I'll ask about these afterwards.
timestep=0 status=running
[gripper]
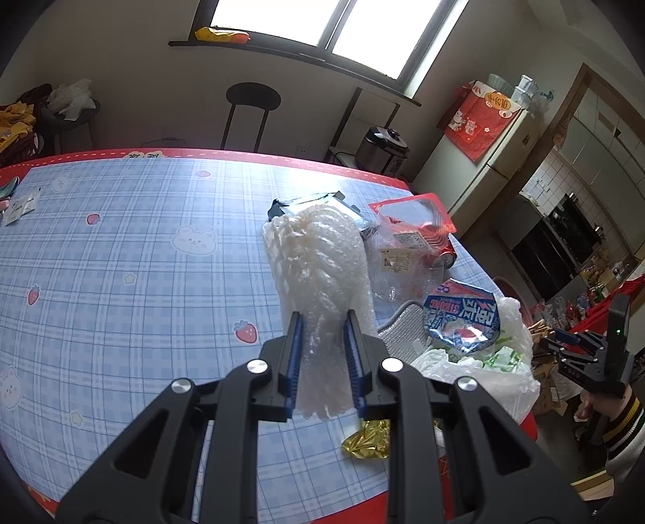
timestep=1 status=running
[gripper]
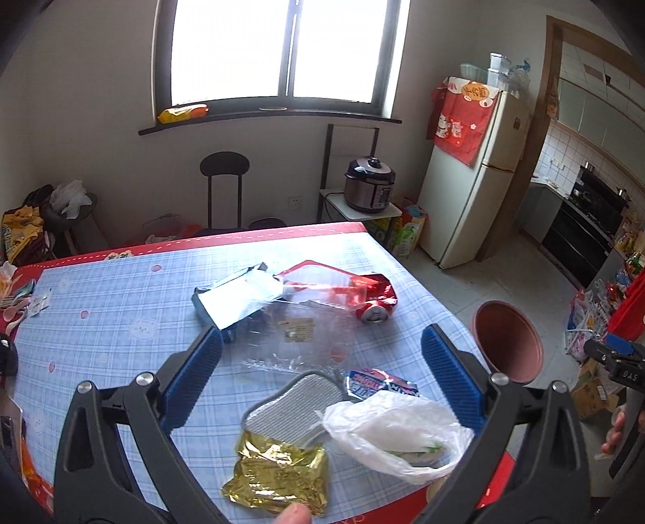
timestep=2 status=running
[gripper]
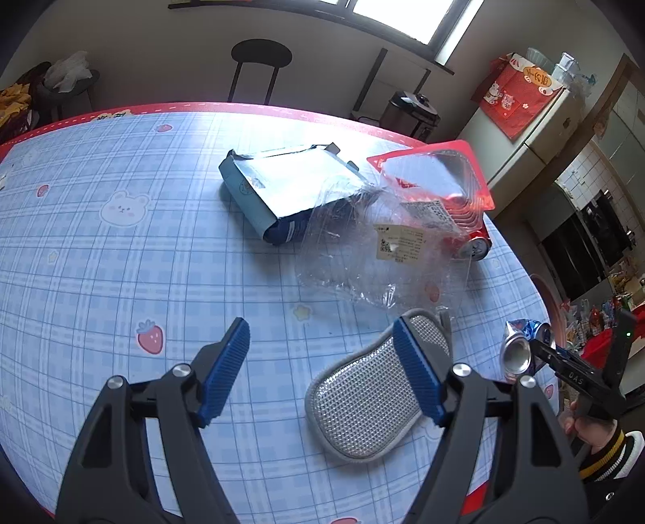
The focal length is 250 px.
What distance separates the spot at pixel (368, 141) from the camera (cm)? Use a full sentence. Looking through the camera, the spot at pixel (368, 141) is about 42.4cm away.
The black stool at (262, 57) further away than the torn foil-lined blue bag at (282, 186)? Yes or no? yes
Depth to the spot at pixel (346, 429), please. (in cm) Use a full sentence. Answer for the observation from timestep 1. The z-distance from the camera to the spot at pixel (346, 429) is 17.4cm.
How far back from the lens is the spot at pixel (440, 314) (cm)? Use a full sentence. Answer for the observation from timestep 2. The spot at pixel (440, 314) appears at a camera distance of 23.4cm.
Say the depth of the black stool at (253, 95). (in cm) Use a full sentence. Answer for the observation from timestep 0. The picture puts the black stool at (253, 95) at a depth of 86.9cm.
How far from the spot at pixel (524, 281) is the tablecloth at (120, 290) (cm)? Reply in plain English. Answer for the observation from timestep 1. Straight-line distance, the tablecloth at (120, 290) to the spot at pixel (524, 281): 272.2cm.
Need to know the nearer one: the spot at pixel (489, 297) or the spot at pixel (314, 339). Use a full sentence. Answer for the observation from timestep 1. Of the spot at pixel (489, 297) and the spot at pixel (314, 339), the one in front from the camera's view is the spot at pixel (314, 339).
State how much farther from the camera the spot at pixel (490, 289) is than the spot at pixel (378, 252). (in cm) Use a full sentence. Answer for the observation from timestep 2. With the spot at pixel (378, 252) set to zero depth, the spot at pixel (490, 289) sits at 7.3cm.
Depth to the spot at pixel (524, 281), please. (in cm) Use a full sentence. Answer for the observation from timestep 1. The range from the camera to the spot at pixel (524, 281) is 176.6cm.
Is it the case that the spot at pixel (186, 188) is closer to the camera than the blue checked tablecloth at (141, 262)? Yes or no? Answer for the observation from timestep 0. no
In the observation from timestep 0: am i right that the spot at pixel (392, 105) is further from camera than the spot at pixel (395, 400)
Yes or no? yes
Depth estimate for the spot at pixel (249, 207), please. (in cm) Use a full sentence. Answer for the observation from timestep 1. The spot at pixel (249, 207) has a depth from the camera of 145.2cm.
